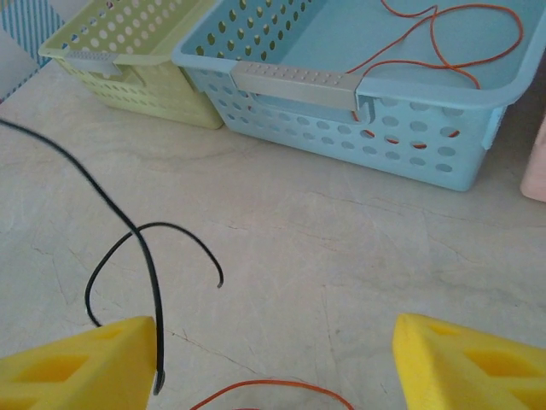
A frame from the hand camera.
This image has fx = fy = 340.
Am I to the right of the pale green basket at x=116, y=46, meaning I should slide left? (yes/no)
Yes.

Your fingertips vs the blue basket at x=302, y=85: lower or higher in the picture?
Lower.

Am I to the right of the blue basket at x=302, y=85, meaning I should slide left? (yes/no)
No.

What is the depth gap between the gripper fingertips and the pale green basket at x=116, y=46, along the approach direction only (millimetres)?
371 millimetres.

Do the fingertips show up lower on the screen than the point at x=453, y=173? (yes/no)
Yes.

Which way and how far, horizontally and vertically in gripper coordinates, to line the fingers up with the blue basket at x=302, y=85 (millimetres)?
Right 15 millimetres and up 52 millimetres.

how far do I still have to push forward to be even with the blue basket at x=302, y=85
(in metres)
0.114 metres.

